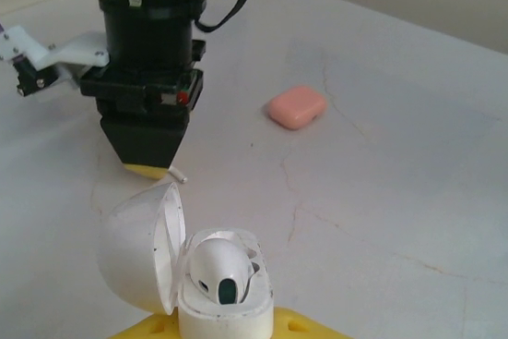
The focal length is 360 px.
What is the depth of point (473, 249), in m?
0.29
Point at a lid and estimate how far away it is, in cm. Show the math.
Location: (143, 233)
Edge pixels: (100, 238), (179, 250)
Span in pixels = √((179 - 100)² + (250 - 238)²) = 80 px
True span ≈ 1.7 cm
Depth = focal length · true span / span in pixels = 360 · 1.7 / 80 = 7.7 cm
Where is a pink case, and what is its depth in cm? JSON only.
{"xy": [294, 108], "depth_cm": 36.2}
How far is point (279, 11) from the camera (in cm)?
55.4
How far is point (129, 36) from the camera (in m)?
0.22
